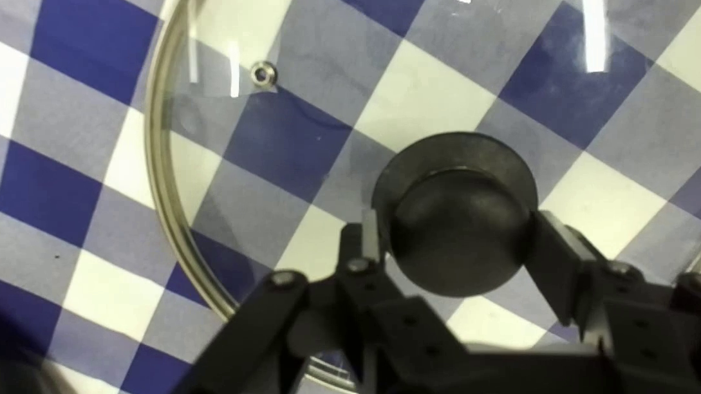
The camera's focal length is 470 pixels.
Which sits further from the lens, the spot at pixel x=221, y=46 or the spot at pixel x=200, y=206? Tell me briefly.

The spot at pixel x=200, y=206 is deeper.

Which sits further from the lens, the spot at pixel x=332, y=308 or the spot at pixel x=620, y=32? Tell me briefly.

The spot at pixel x=620, y=32 is deeper.

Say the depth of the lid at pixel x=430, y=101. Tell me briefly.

Maybe 19 centimeters.

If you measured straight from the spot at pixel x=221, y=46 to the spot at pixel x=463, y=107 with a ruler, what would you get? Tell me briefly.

That's roughly 10 centimeters.

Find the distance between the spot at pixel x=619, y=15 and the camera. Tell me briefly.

Maybe 17 centimeters.

